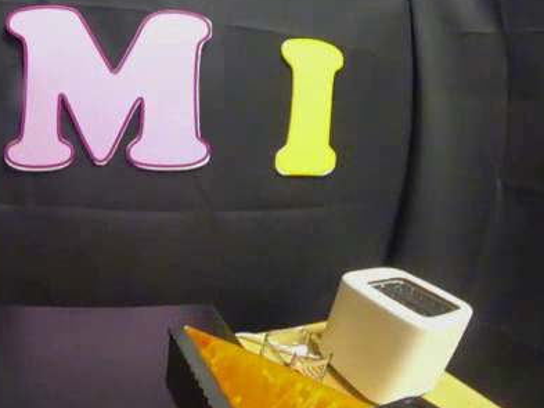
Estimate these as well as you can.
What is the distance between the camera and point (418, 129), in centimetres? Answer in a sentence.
In camera coordinates, point (418, 129) has a depth of 113.3 centimetres.
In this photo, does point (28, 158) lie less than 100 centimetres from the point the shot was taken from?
yep
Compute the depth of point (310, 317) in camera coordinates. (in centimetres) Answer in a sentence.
From the viewpoint of this photo, point (310, 317) is 104.9 centimetres away.
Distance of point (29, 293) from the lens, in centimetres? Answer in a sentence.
Point (29, 293) lies at roughly 68.9 centimetres from the camera.
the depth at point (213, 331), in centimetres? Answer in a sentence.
Point (213, 331) has a depth from the camera of 42.9 centimetres.
